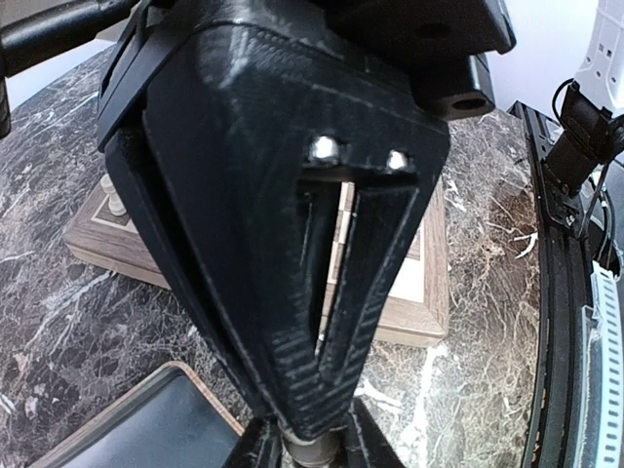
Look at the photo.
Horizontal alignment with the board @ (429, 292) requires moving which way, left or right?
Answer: right
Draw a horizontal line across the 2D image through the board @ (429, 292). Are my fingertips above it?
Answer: no
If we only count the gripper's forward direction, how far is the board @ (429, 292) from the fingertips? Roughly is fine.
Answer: approx. 12 cm
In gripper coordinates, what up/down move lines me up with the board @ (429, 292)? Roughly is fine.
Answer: down: 4 cm
